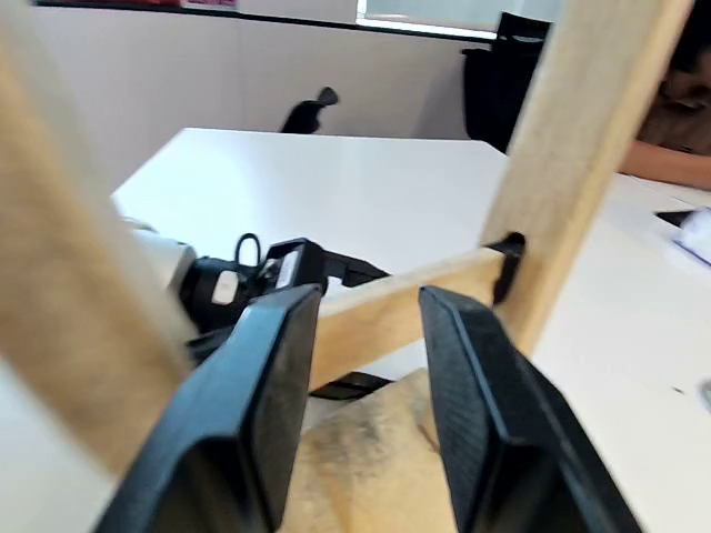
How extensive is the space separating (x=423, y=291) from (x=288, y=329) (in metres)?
0.042

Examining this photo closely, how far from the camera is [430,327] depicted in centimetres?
8.8

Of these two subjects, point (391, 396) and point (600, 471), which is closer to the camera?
point (600, 471)

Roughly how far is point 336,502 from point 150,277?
0.133 metres

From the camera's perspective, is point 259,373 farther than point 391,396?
No

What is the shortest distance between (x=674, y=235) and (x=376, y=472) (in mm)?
585

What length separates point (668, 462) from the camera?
0.207 metres

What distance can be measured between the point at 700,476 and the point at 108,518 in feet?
0.985

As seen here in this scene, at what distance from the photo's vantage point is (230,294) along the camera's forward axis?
0.200 metres

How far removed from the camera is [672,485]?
19.5cm

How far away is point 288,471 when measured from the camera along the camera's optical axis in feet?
0.230

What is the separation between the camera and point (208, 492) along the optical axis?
0.054 metres

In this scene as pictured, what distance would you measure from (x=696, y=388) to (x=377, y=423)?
25.9cm

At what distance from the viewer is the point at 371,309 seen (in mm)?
144

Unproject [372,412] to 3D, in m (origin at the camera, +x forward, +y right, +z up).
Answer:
(0.204, 0.008, -0.078)

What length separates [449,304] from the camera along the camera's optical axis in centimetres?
7.8

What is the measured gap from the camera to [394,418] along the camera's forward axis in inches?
7.94

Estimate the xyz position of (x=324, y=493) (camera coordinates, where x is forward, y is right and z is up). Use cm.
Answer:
(16.7, -1.8, -10.4)

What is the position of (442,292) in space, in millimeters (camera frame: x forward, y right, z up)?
(87, 21, -2)

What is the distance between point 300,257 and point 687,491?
266mm
